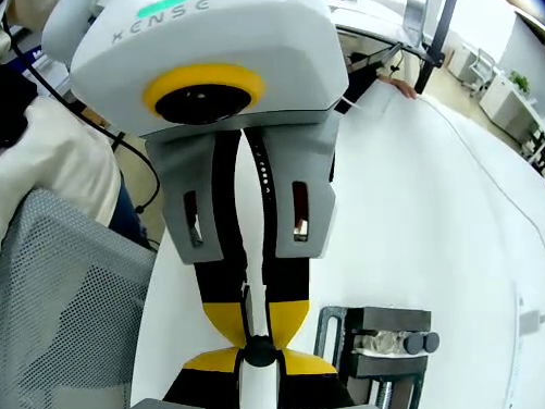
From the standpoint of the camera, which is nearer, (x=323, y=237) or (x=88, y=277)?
(x=323, y=237)

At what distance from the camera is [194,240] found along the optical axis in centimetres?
10.3

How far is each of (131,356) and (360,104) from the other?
538 millimetres

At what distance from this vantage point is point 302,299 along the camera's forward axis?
0.105 metres

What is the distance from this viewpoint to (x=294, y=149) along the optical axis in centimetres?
9.2

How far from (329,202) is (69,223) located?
8.30 inches

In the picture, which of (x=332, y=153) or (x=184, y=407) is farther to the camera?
(x=332, y=153)

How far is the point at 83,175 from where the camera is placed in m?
0.170

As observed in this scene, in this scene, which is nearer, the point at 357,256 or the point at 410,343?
the point at 410,343

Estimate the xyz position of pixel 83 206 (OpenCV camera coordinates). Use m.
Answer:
(-0.184, -0.006, 0.171)

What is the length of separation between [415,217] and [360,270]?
0.118m

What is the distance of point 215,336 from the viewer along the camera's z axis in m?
0.190

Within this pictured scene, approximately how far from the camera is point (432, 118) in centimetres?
40.3

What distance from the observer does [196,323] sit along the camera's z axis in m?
0.196

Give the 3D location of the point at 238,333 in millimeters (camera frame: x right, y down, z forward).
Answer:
(-17, 68, 108)

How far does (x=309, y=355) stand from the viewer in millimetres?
91

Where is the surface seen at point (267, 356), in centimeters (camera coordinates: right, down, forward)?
(-0.2, 8.0, 10.4)

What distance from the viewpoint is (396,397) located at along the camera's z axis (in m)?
0.137

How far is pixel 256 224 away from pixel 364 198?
0.463ft

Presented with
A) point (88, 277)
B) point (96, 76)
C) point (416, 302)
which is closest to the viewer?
point (96, 76)

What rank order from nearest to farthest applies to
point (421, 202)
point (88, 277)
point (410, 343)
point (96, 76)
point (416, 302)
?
1. point (96, 76)
2. point (410, 343)
3. point (88, 277)
4. point (416, 302)
5. point (421, 202)

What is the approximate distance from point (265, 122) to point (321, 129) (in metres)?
0.023

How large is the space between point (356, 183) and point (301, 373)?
256 millimetres
